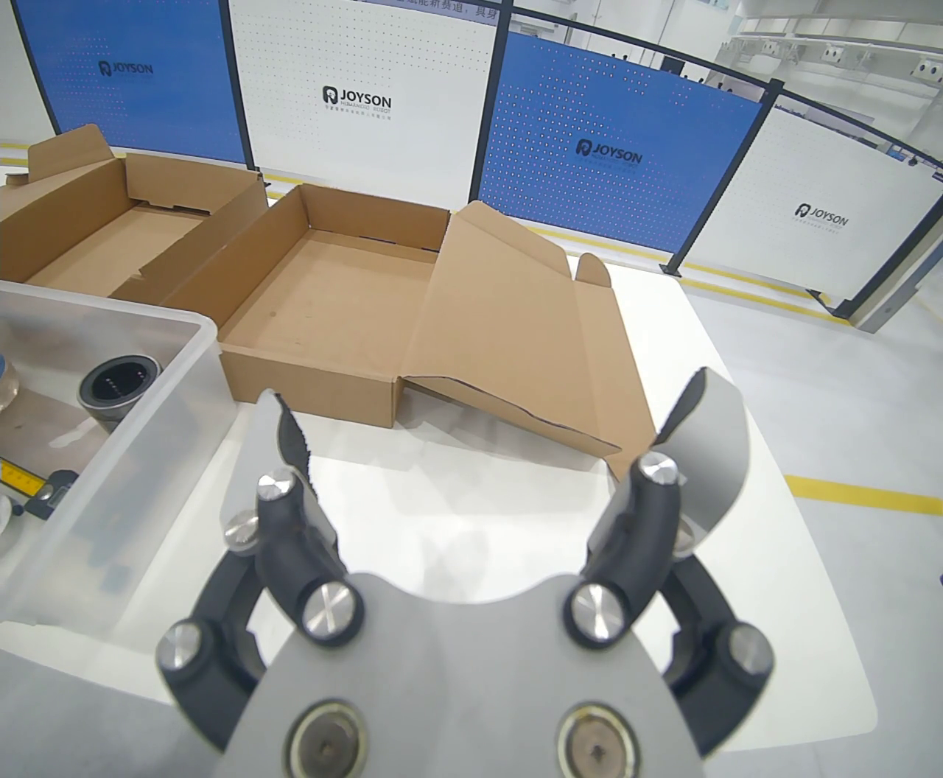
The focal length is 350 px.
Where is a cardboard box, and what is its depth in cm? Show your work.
Location: (342, 298)
Opposite edges: (199, 268), (631, 356)
Apparent size = sqrt((631 - 199)^2 + (356 - 268)^2) = 441 px
True size ≈ 48.2 cm
Depth = focal length * true size / apparent size = 350 * 48.2 / 441 = 38.3 cm
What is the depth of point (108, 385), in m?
0.227
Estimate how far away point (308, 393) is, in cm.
29.1
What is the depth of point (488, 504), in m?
0.286
